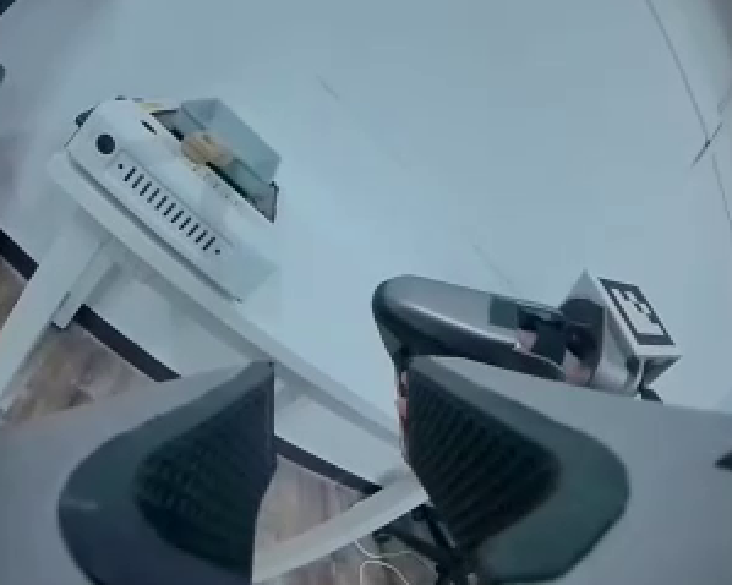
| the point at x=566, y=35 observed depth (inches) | 36 |
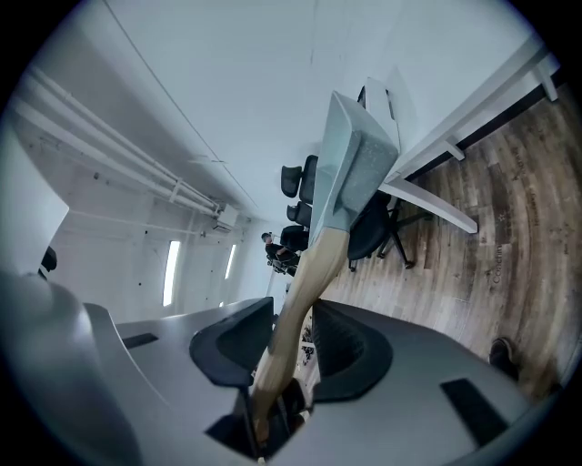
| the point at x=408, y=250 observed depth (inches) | 38 |
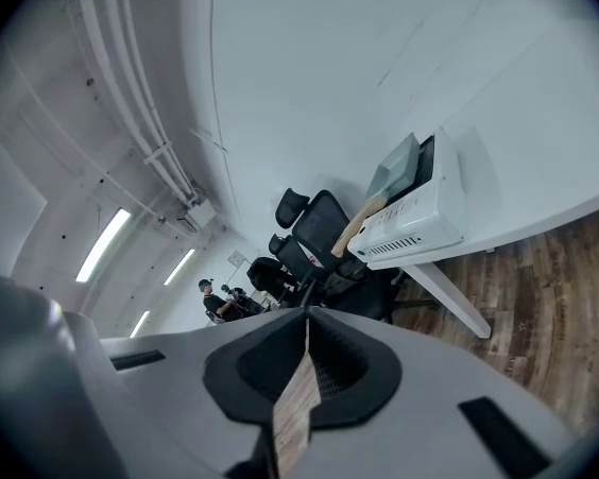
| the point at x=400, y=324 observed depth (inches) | 38 |
